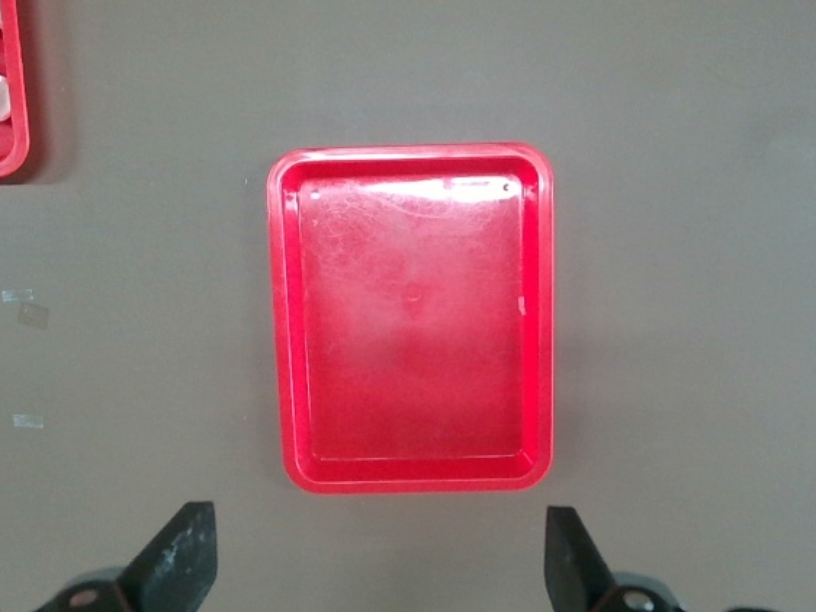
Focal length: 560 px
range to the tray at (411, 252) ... 56.0cm
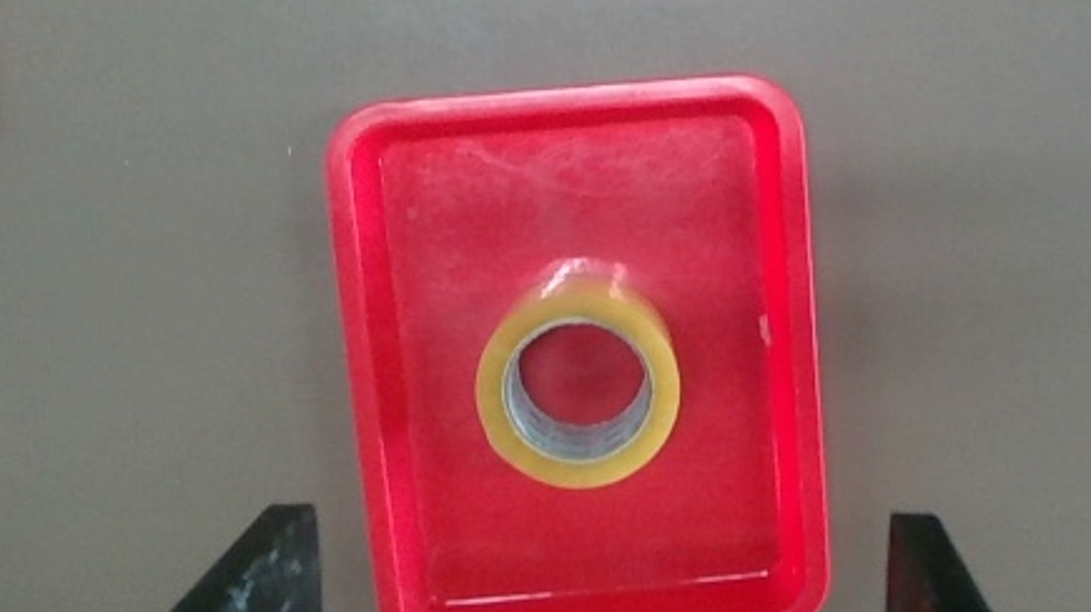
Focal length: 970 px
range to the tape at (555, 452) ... 55.1cm
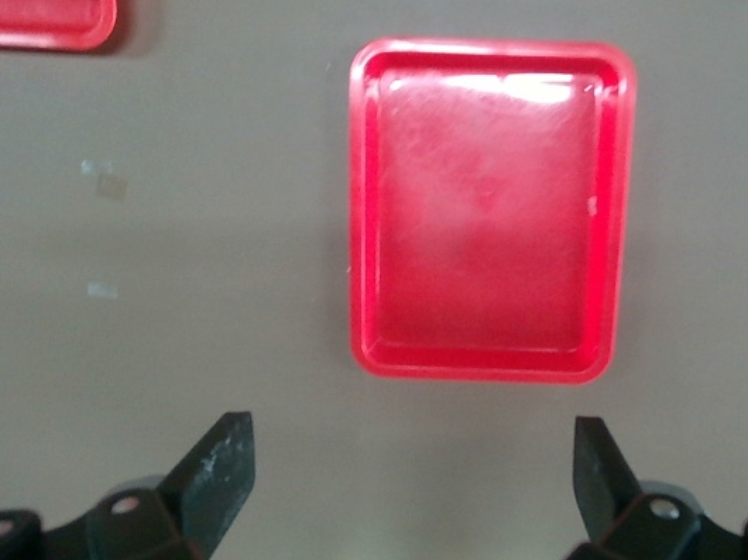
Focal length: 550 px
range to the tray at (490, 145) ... 55.0cm
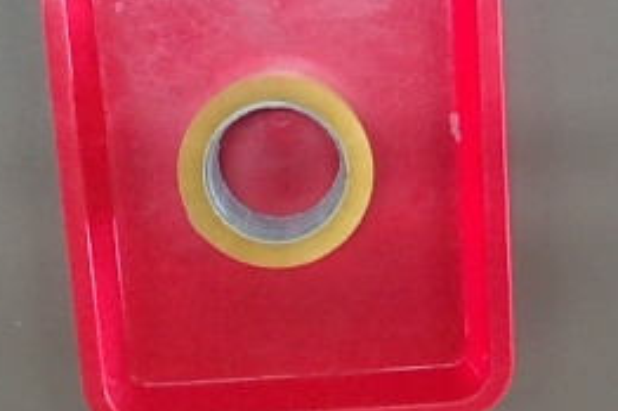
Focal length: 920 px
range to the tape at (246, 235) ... 53.9cm
